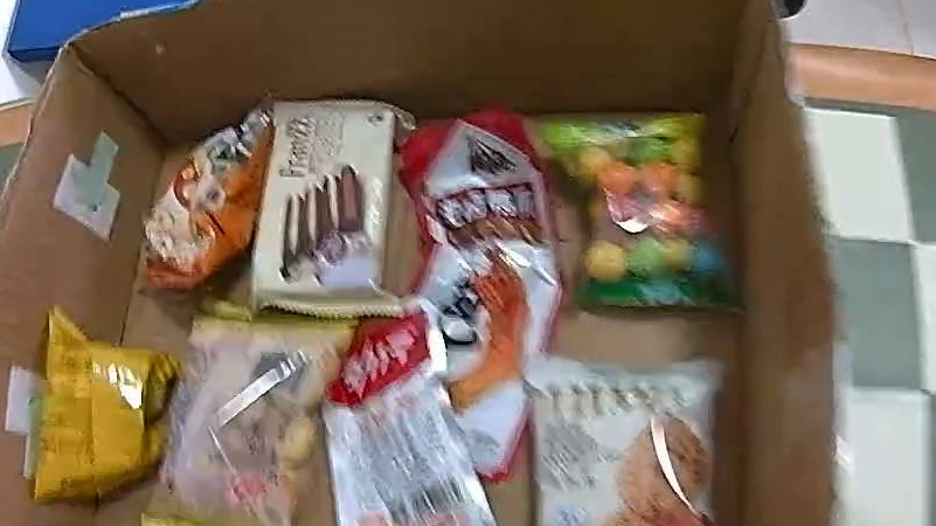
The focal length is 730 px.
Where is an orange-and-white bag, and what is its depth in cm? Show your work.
Position in the image: (203, 213)
Edges: (160, 288), (271, 116)
Apparent size = sqrt((271 - 160)^2 + (288 - 116)^2) = 205 px
Physical size: about 10.1 cm
Depth = focal length * physical size / apparent size = 730 * 10.1 / 205 = 36.0 cm
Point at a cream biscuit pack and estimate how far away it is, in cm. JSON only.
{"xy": [326, 213], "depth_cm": 32.1}
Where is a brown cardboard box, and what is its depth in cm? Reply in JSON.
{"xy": [794, 260], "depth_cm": 21.8}
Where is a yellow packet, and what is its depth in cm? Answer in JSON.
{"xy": [98, 423], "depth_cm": 29.9}
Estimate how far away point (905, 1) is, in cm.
105.2
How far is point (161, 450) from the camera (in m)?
0.32
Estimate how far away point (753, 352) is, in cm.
26.5
